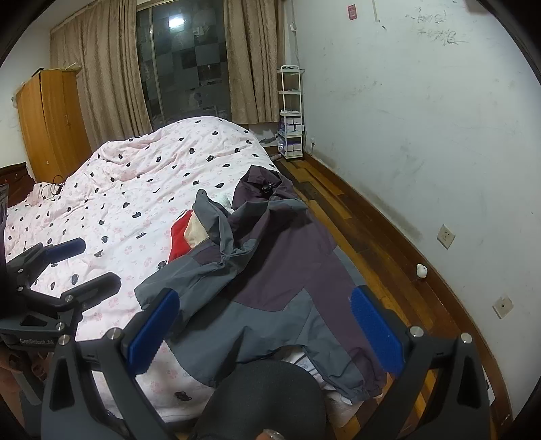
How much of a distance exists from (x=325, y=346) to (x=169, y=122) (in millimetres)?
2403

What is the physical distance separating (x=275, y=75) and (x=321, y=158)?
0.993 m

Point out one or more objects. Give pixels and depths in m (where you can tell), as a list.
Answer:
- wooden wardrobe (51, 122)
- wooden floor (355, 230): 1.217 m

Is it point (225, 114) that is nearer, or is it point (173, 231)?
point (173, 231)

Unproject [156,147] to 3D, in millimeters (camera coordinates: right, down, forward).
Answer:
(-543, -398, 889)

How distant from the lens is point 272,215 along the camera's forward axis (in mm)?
386

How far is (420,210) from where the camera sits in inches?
33.09

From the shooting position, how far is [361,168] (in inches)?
50.35

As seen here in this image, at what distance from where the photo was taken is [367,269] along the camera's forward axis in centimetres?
97.9

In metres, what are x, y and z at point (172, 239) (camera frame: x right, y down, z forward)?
(-0.215, 0.029, 0.454)

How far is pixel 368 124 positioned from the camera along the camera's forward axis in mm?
1064

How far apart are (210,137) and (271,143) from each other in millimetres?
1536

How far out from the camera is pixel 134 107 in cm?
157.3

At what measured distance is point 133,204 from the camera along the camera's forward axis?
2.147 ft

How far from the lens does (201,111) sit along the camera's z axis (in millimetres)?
1966

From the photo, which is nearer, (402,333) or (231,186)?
(402,333)

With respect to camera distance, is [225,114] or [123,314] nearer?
[123,314]

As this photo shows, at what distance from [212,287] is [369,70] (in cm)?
135.7
